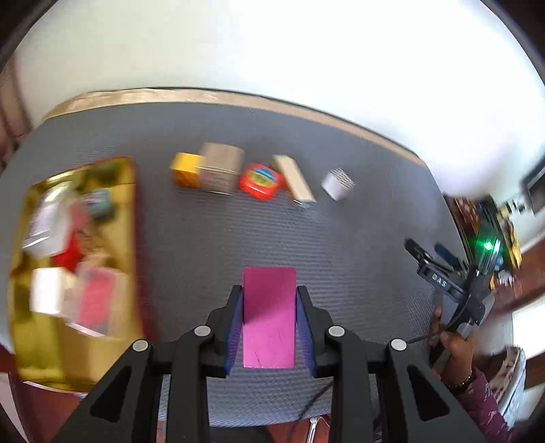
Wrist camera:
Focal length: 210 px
what is distance between point [246, 256] and point [361, 325]
I need it in cm. 16.2
Point to the flat magenta box, then give the depth in cm. [269, 314], 10.4 centimetres
How far from the camera would you say point [399, 247] is (cm)? 29.7
Between the long beige box and point [356, 126], which is at greater depth? point [356, 126]
Give a pixel on the grey-tan box, and its distance along the optical axis in cm. [220, 169], 21.4 centimetres
